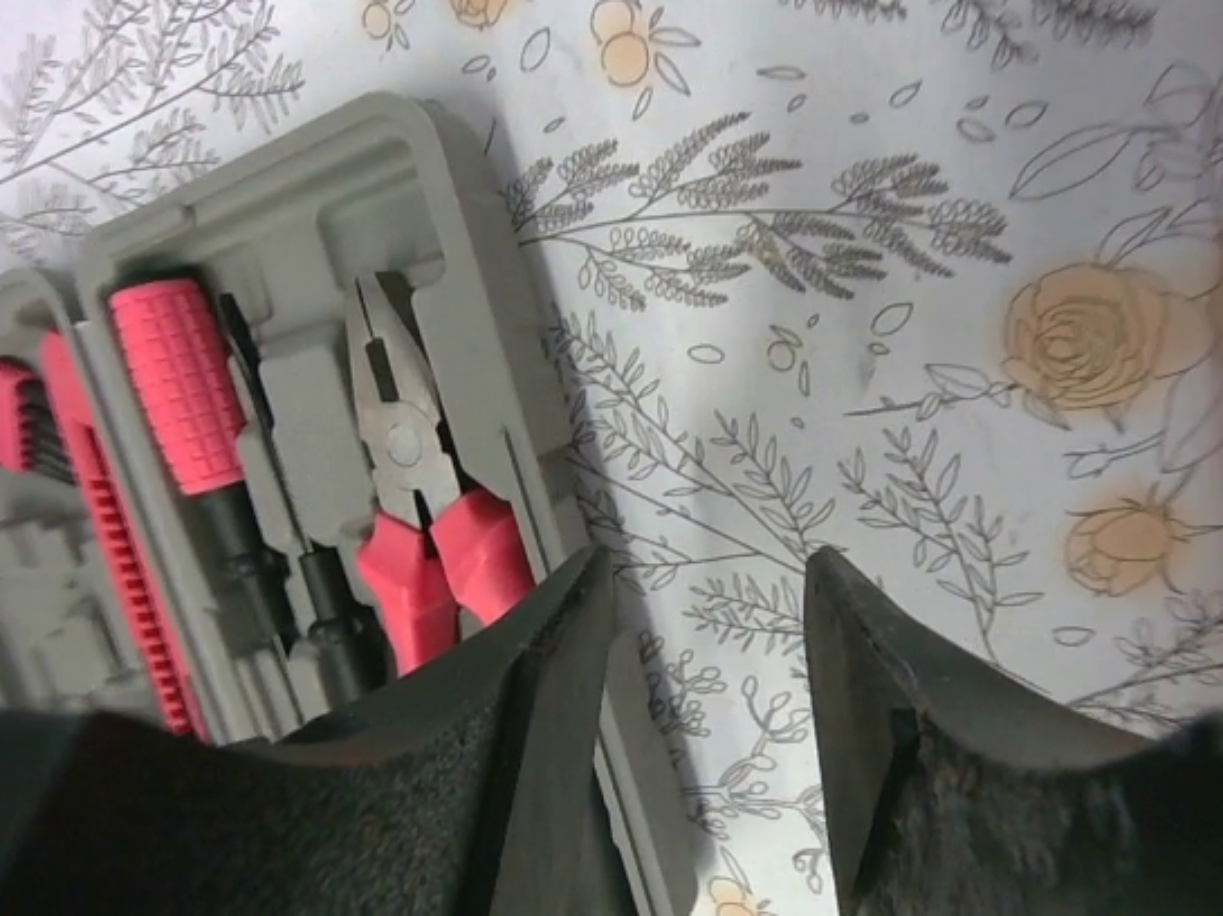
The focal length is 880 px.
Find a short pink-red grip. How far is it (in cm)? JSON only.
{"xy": [171, 342], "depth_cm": 21.7}
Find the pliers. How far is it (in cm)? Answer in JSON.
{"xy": [445, 551], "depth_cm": 19.5}
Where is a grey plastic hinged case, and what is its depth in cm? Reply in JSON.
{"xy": [380, 187], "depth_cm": 20.1}
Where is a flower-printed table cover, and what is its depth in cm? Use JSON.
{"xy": [889, 191], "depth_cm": 16.2}
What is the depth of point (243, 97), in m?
0.215
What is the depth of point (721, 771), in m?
0.209
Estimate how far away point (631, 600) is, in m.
0.207
